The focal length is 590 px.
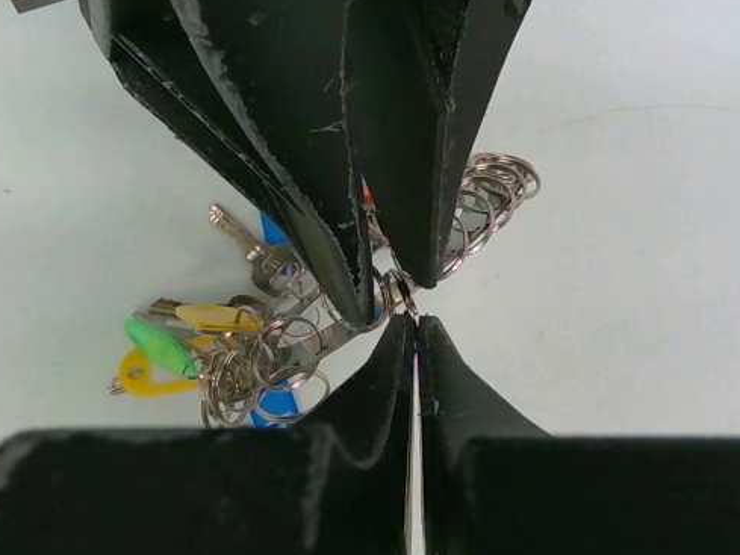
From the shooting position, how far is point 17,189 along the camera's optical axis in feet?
0.783

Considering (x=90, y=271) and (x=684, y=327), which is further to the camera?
(x=684, y=327)

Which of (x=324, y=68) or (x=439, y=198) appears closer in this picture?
(x=324, y=68)

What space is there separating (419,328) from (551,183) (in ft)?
0.928

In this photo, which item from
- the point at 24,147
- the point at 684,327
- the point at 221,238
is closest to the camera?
the point at 24,147

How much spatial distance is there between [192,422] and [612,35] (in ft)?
1.228

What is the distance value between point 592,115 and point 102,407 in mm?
347

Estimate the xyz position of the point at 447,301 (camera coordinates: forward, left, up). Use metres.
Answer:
(0.345, -0.045, -0.014)

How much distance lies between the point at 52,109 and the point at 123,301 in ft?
0.267

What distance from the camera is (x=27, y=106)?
0.239 meters

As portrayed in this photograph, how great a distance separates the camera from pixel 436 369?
0.105m

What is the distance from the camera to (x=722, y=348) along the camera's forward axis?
491mm

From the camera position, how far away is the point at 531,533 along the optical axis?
31mm

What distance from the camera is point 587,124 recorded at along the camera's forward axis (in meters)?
0.398

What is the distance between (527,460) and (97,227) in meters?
0.252

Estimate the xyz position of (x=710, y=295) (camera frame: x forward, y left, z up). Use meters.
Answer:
(0.480, -0.290, -0.016)

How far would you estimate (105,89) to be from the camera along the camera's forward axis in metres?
0.251

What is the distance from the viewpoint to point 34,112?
0.240 metres

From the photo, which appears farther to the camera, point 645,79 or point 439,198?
point 645,79

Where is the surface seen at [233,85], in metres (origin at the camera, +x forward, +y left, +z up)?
(0.081, 0.018, 0.026)

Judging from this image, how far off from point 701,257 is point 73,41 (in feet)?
1.523

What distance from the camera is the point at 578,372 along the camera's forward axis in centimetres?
40.2

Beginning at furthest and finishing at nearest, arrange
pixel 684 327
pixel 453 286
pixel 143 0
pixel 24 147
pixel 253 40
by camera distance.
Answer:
pixel 684 327, pixel 453 286, pixel 24 147, pixel 143 0, pixel 253 40
